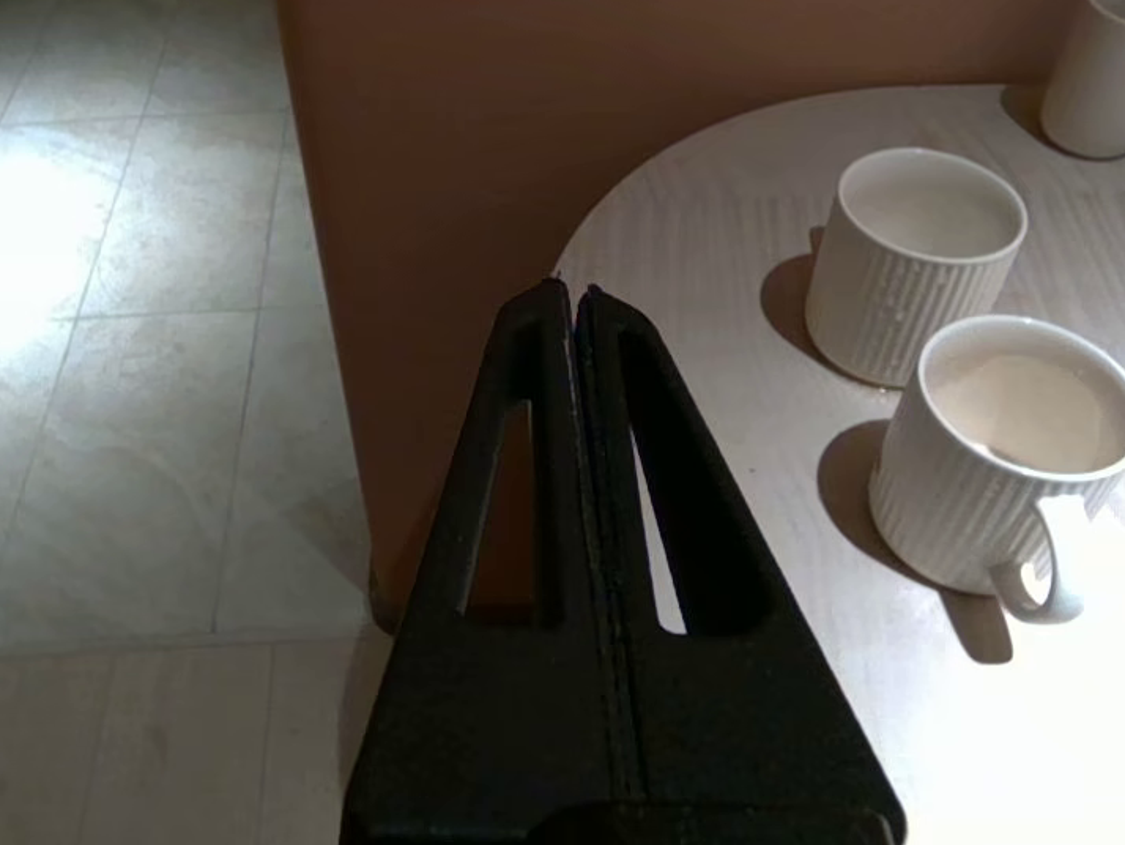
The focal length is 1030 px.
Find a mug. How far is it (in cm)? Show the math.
Pixel: (1021, 423)
Edge pixels: (956, 589), (1059, 327)
Apparent span = √((1059 − 956)² + (589 − 327)²) = 282 px
Real span ≈ 12.4 cm
Distance = focal length × real span / apparent span = 1030 × 12.4 / 282 = 45.3 cm
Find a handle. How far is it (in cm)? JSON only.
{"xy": [1064, 514], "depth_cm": 40.0}
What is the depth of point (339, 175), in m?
0.814
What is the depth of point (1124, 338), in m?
0.576
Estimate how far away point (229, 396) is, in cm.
168.9
